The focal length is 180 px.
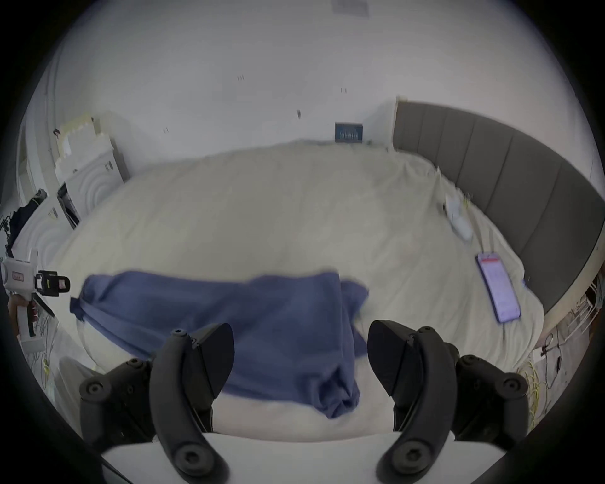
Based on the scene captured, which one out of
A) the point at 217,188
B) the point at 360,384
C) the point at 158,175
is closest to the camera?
the point at 360,384

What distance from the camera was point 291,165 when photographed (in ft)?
2.00

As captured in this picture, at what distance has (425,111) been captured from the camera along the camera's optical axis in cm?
51.9

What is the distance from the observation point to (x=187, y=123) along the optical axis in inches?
34.84

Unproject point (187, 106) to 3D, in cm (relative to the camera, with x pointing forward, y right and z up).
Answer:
(80.1, -77.6, 90.8)

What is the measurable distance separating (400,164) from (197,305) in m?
0.76

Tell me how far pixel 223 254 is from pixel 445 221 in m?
0.51

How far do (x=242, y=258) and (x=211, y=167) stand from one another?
2.051ft

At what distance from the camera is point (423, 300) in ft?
0.76

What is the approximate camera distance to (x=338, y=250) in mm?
316

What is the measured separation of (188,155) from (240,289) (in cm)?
129.4

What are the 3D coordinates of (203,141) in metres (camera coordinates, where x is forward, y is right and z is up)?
(0.984, -0.683, 0.700)

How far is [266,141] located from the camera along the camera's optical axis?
102.1cm

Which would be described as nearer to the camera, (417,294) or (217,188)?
(417,294)

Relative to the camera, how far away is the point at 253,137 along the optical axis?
1.00m

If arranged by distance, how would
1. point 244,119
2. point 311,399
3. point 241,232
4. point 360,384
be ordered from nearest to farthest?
point 311,399 → point 360,384 → point 241,232 → point 244,119

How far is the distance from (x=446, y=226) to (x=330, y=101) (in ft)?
3.17

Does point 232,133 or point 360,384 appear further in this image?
point 232,133

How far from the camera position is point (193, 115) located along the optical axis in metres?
0.85

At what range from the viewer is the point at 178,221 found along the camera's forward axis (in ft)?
1.33

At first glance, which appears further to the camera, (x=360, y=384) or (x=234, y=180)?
(x=234, y=180)

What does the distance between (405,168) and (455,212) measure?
298 millimetres

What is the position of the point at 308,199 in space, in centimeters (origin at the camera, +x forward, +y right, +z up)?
(43.2, 1.4, 10.6)
